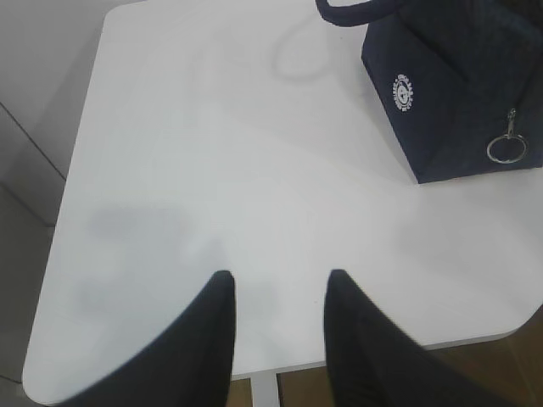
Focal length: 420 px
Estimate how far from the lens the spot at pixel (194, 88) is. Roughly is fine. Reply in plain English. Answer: The distance between the lens and the spot at pixel (194, 88) is 506 millimeters.
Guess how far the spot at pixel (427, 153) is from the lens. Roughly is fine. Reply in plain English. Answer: The spot at pixel (427, 153) appears at a camera distance of 359 millimeters.
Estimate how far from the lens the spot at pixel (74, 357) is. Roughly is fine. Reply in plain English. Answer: The spot at pixel (74, 357) is at a depth of 335 millimeters.
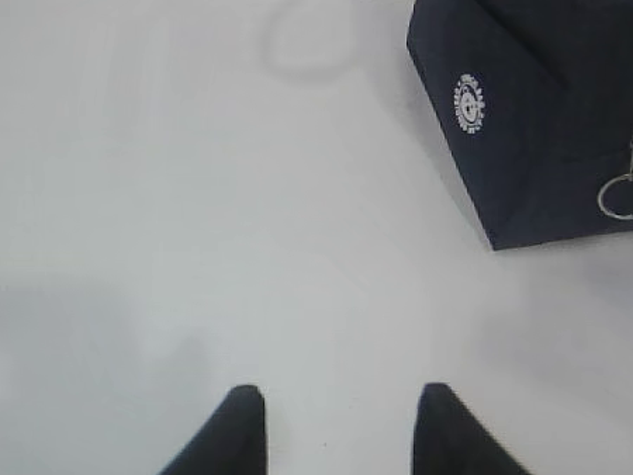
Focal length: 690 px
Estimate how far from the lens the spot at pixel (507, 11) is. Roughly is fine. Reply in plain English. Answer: The distance between the lens and the spot at pixel (507, 11) is 321 millimeters.
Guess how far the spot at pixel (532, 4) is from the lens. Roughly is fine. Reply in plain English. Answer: The spot at pixel (532, 4) appears at a camera distance of 307 millimeters.
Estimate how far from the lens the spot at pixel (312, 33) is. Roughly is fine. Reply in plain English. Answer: The spot at pixel (312, 33) is at a depth of 526 millimeters.
